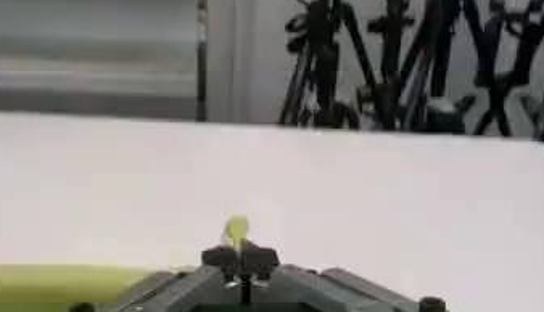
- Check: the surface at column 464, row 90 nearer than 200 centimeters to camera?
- Yes.
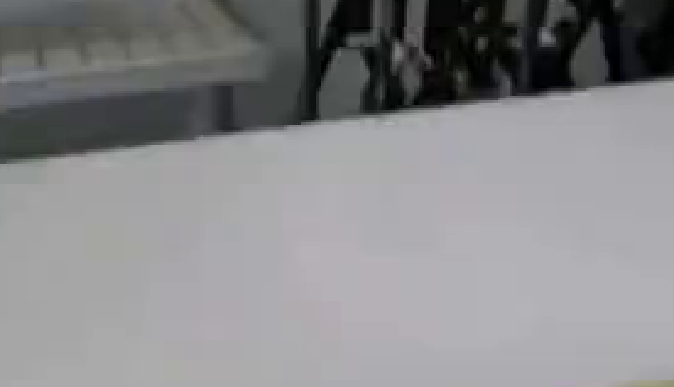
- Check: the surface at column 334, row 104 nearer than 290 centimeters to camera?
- Yes.
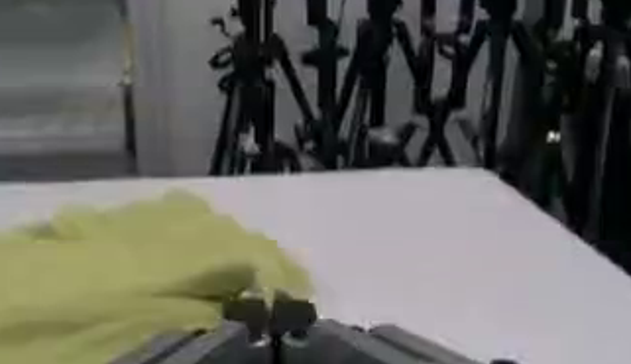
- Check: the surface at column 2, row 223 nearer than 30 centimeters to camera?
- No.
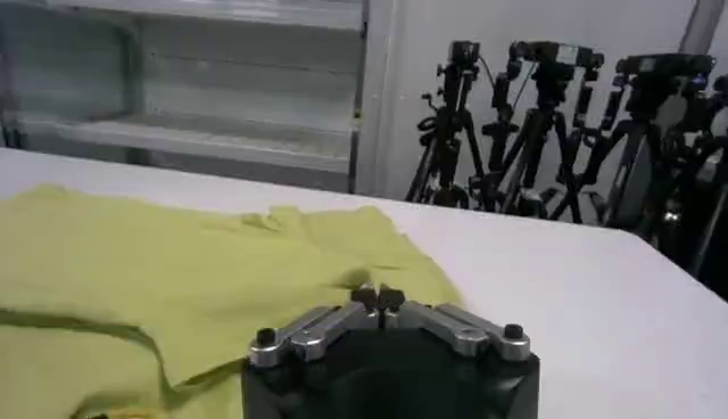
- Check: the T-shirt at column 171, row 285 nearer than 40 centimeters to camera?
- Yes.
